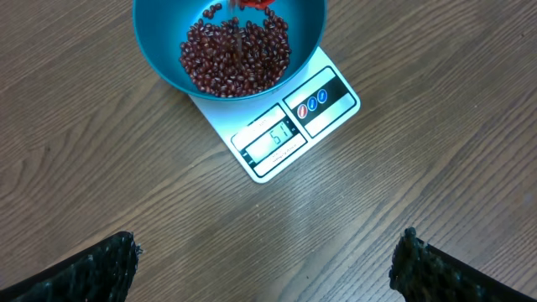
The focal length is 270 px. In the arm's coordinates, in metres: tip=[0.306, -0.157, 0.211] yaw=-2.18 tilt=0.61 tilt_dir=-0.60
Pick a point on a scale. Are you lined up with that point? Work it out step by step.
Scale: at (328, 106)
Where the gripper would land if lowered straight down: (270, 211)
Error right in the picture ~ 0.065 m
Error up in the picture ~ 0.118 m
Picture right, in the arm's axes = (cos(yaw), sin(yaw)) = (cos(-2.18), sin(-2.18)) = (-0.572, -0.820)
Picture up, in the arm's axes = (-sin(yaw), cos(yaw)) = (0.820, -0.572)
Move = error right * picture right + error up * picture up = 0.065 * (-0.572, -0.820) + 0.118 * (0.820, -0.572) = (0.060, -0.121) m
Target = tip + move = (0.306, -0.157) + (0.060, -0.121) = (0.366, -0.278) m
Distance to move = sqrt(0.060**2 + (-0.121)**2) = 0.135 m
Lined up (within 0.02 m)? 0.135 >= 0.02, so no
